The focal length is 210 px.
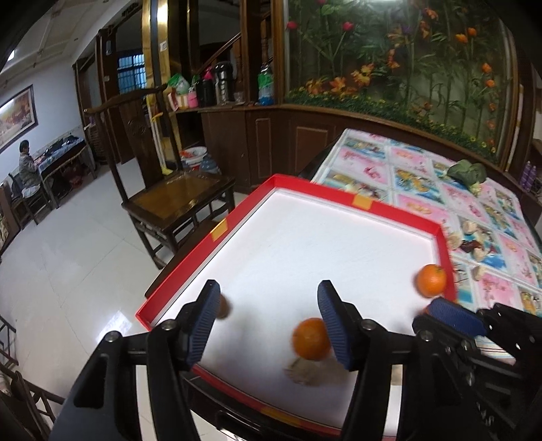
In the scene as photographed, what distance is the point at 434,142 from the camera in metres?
0.948

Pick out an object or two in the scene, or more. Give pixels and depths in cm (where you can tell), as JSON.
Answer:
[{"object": "red-rimmed white tray", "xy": [400, 214], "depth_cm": 24.6}, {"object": "wooden chair", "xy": [169, 193], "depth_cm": 87.7}, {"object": "brown round fruit", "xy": [224, 307]}, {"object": "orange", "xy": [310, 338], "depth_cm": 12.9}]

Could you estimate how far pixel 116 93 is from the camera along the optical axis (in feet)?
6.854

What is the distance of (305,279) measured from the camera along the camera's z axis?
0.199 m

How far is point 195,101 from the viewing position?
1390 millimetres

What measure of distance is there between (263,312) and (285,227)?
11.4 centimetres

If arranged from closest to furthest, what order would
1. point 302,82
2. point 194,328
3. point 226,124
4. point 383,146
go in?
point 194,328, point 383,146, point 302,82, point 226,124

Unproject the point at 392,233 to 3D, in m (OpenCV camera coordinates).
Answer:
(0.166, 0.005, 0.246)

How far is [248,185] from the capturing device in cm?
167.4

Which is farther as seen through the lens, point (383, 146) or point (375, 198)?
point (383, 146)

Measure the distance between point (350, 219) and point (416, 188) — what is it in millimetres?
251

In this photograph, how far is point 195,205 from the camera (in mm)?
800

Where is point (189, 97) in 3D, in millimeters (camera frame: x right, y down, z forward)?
(-655, -1085, 1382)

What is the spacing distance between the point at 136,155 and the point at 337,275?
1004 mm

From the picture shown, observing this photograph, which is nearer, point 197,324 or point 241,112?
point 197,324

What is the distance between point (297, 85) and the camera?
1239mm

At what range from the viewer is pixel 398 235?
0.801 ft

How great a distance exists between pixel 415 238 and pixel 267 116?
139.0 centimetres
